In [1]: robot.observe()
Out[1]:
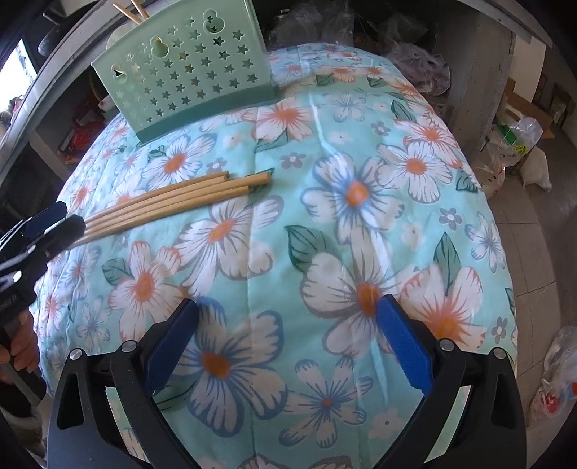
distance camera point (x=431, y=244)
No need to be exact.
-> 4 in.
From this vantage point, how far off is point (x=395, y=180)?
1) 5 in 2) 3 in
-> 1
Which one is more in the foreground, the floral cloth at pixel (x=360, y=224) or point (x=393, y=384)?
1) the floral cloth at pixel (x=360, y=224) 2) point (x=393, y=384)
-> 2
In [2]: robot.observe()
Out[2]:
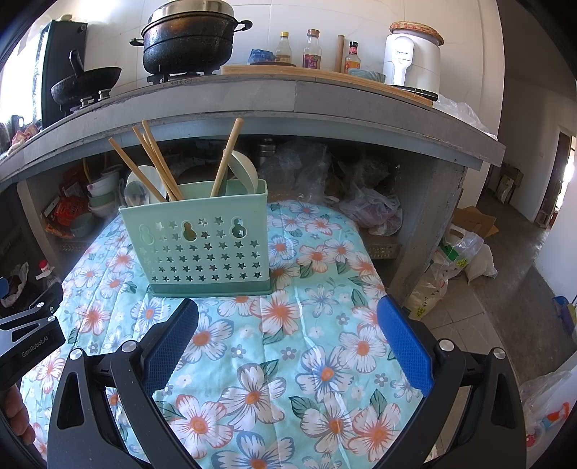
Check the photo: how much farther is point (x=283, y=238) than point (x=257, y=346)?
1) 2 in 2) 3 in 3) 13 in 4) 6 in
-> 4
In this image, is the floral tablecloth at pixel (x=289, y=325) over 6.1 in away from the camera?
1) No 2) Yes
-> 2
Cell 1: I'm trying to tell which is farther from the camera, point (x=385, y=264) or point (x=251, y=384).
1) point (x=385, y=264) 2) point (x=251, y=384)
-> 1
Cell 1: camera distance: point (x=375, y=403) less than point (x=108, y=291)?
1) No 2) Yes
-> 2
